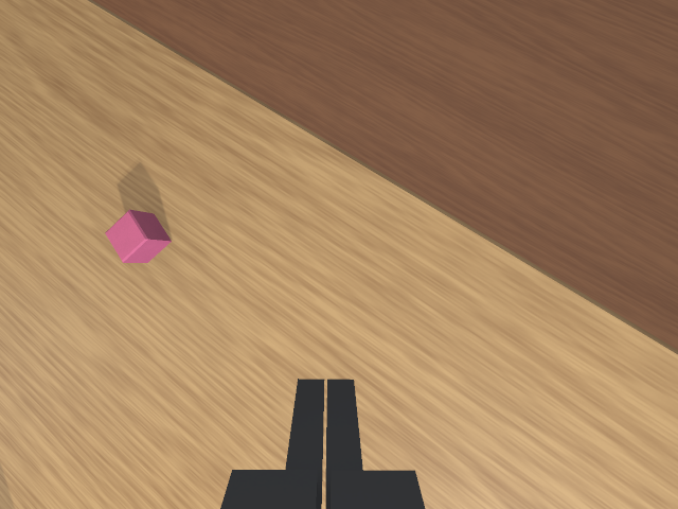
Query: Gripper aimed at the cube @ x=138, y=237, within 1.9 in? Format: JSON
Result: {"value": false}
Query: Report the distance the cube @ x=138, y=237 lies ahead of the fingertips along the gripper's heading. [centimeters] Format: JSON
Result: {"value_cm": 12.2}
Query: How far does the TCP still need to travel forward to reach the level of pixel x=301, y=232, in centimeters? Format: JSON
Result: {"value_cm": 11.7}
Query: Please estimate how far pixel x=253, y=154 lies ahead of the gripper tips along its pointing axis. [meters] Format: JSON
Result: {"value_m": 0.140}
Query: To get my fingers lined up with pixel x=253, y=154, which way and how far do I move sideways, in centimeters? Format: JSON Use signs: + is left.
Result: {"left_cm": 4.5}
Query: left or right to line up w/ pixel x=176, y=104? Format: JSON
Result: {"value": "left"}
